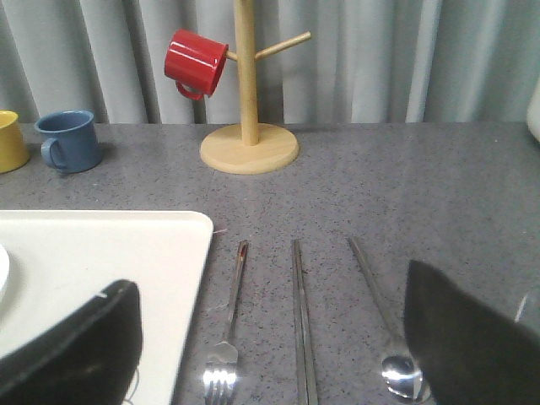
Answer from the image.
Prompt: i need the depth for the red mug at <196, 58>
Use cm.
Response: Its depth is about 54.7 cm.

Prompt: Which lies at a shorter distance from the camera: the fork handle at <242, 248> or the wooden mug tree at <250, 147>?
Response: The fork handle is nearer the lens.

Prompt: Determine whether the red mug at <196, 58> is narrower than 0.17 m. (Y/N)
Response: Y

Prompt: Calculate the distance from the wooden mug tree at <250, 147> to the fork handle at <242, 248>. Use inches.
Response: Best guess: 8.5 in.

